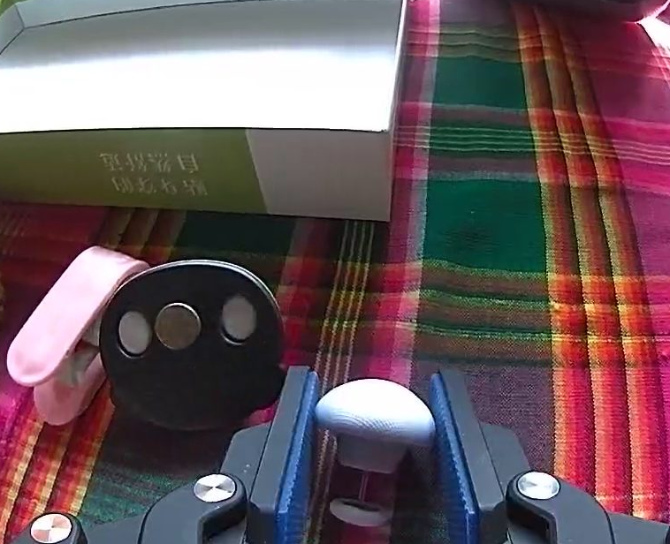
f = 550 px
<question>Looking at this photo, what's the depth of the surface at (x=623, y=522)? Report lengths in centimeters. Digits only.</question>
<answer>7.1</answer>
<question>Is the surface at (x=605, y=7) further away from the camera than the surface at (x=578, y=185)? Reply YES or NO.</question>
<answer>YES</answer>
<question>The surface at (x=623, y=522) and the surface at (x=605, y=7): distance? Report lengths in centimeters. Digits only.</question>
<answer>23.8</answer>
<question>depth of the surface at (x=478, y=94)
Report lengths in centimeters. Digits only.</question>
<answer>19.9</answer>
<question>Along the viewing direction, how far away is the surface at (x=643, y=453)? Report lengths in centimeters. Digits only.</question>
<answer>11.4</answer>
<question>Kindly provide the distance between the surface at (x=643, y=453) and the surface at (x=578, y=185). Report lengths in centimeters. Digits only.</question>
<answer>9.1</answer>
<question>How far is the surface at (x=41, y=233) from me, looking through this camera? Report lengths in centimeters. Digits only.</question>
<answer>17.4</answer>
